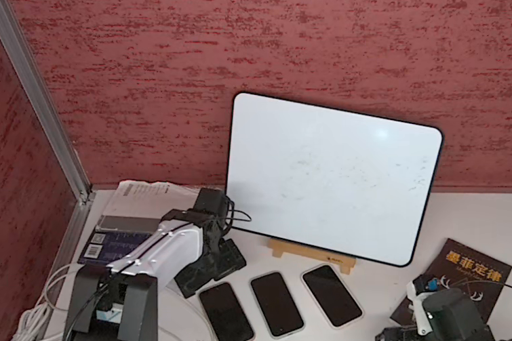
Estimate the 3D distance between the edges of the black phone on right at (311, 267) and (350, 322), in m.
0.150
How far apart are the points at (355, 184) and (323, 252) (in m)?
0.163
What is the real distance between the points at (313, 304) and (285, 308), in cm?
5.8
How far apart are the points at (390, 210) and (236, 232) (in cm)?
34.0
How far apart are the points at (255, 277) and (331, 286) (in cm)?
16.5
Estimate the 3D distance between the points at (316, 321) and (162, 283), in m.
0.438
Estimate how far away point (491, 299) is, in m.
1.006
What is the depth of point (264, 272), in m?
1.073
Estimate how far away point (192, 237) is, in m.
0.712
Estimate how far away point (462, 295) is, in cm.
65.6
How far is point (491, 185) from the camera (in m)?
1.274
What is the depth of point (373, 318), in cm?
99.4
